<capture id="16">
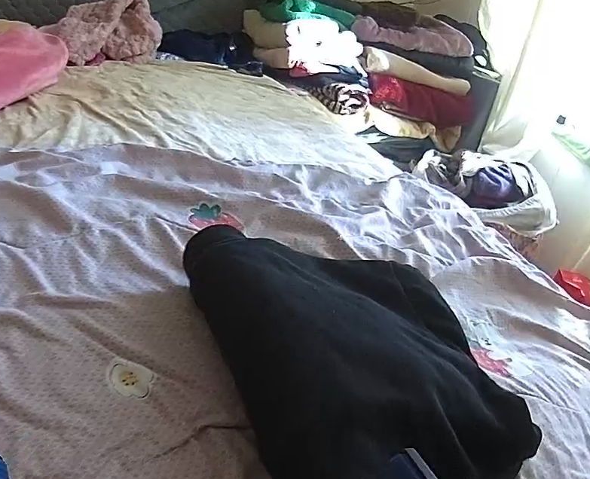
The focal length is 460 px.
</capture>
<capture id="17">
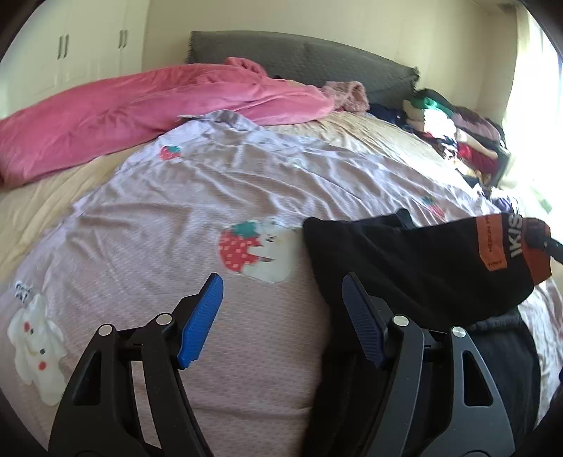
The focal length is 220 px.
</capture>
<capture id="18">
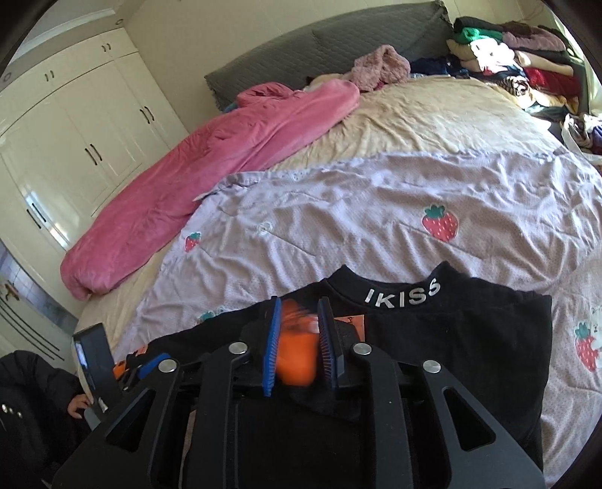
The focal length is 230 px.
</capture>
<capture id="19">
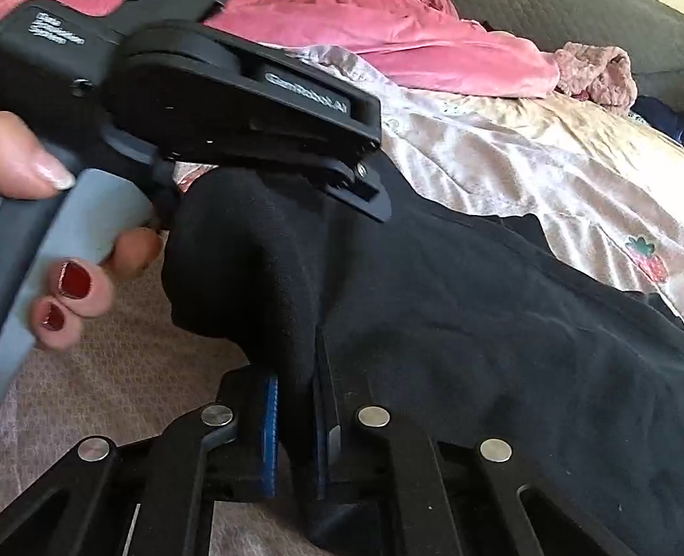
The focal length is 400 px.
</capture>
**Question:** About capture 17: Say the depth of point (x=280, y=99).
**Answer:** 28.9 inches

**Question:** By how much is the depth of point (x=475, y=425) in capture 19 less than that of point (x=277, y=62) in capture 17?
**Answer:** 54.0 inches

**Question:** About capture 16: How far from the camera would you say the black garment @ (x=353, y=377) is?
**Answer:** 9.5 inches

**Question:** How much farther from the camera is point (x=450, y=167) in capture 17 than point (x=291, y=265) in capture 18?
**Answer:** 18.8 inches

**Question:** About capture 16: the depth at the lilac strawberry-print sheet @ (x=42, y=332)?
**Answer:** 11.1 inches

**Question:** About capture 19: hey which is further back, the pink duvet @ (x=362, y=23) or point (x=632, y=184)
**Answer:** the pink duvet @ (x=362, y=23)

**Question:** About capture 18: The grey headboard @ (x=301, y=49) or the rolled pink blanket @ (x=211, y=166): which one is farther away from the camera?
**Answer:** the grey headboard

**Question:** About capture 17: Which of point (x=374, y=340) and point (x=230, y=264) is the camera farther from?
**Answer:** point (x=230, y=264)

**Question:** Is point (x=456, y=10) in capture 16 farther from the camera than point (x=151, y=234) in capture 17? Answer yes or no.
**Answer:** yes

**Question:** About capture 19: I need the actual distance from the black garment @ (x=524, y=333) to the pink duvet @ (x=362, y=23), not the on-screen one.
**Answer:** 29.3 inches

